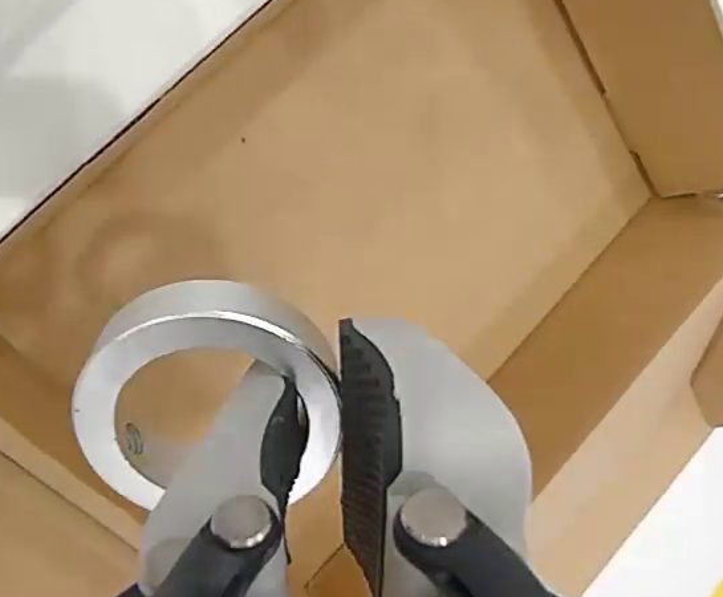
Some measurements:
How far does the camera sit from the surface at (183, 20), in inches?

10

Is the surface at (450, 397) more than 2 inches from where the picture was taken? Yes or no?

Yes.

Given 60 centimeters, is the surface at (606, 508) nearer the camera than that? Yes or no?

Yes.

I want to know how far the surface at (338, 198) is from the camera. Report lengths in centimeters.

29

